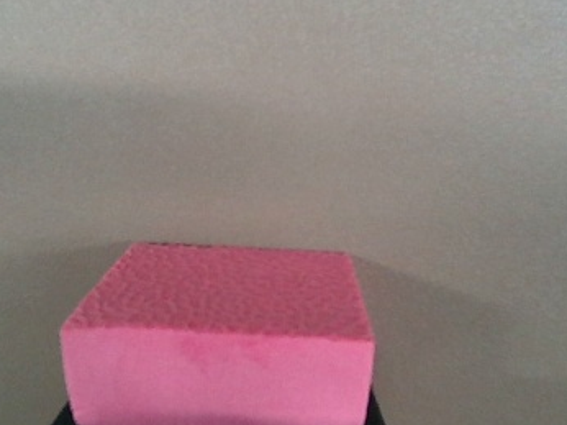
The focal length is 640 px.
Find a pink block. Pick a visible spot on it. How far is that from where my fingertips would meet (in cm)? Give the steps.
Where the fingertips would meet: at (227, 424), depth ≈ 16.4 cm
Pink block: at (217, 365), depth ≈ 12.1 cm
Ahead = object depth − fingertip depth = 12.1 − 16.4 = -4.3 cm
Right of the fingertips ≈ 0.1 cm
Down from the fingertips ≈ -2.8 cm
Distance = √(ahead² + right² + down²) = √((-4.3)² + 0.1² + (-2.8)²) = 5.1 cm
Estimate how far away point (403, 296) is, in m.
0.175
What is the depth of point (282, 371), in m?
0.120
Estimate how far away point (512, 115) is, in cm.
16.2
